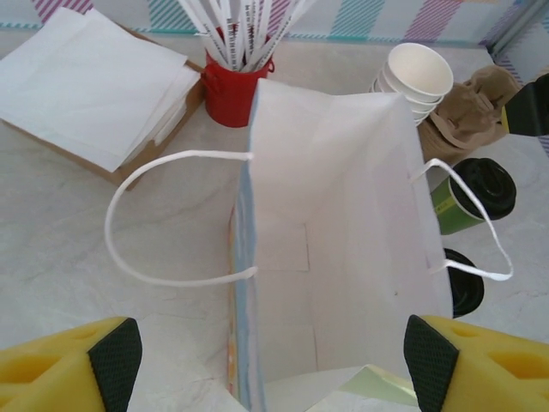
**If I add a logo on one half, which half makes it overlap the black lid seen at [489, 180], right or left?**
right

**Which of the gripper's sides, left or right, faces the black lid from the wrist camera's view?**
right

